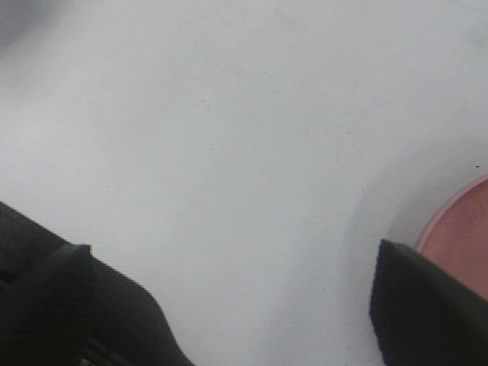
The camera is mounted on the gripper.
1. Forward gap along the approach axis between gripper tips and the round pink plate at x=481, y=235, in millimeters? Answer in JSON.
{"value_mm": 181}
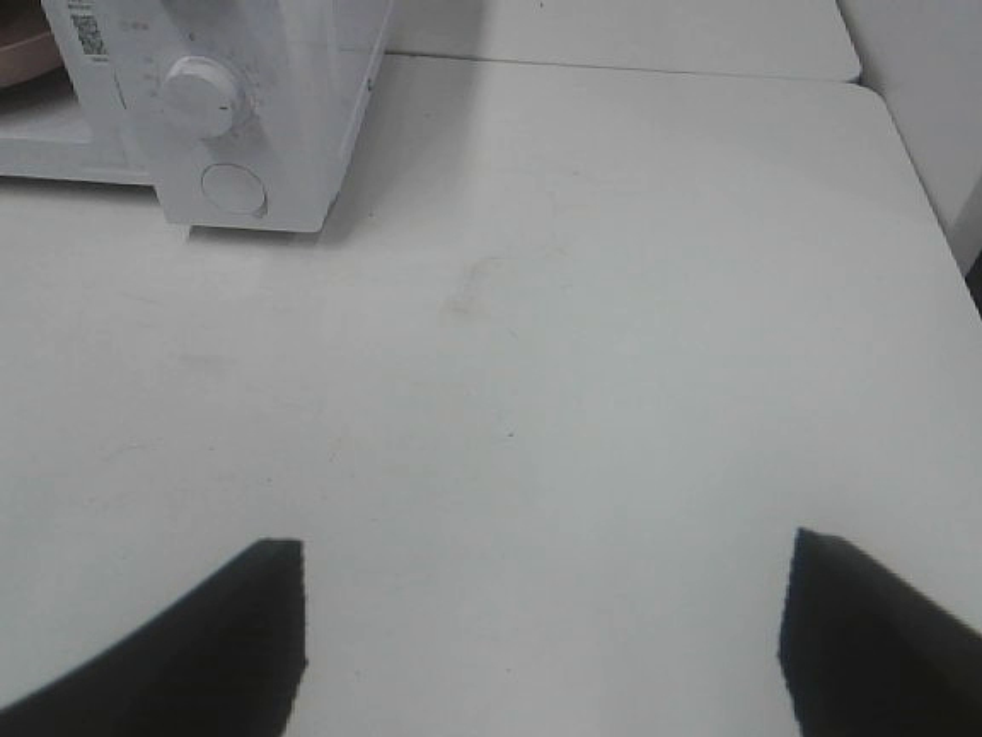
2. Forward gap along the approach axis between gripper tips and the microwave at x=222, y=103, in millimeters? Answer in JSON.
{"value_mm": 355}
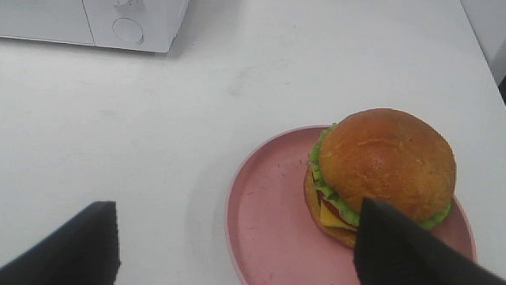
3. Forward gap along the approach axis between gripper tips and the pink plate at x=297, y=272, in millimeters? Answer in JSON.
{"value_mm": 189}
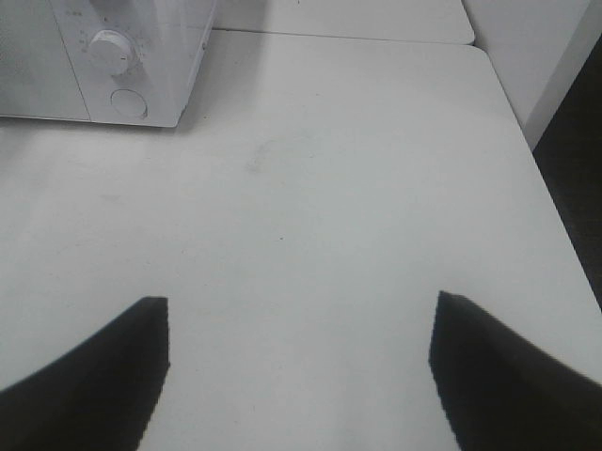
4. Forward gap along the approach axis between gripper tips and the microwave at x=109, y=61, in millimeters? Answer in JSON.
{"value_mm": 357}
